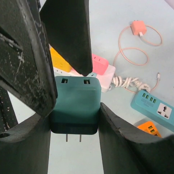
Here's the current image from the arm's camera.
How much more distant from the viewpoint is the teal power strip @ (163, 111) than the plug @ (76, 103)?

About 30 cm

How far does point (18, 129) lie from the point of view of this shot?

About 8 cm

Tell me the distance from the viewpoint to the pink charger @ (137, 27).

About 55 cm

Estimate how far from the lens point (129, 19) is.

About 60 cm

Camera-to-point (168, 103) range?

About 47 cm

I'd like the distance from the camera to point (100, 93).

About 12 cm

